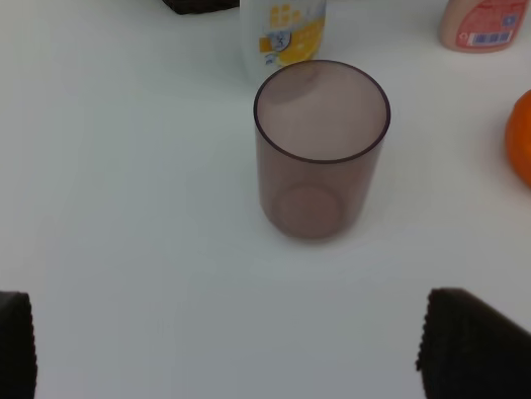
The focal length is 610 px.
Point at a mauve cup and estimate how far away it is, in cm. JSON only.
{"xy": [319, 148], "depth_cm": 36.8}
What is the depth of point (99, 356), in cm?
35.4
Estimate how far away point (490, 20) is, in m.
0.451
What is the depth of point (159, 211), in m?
0.408
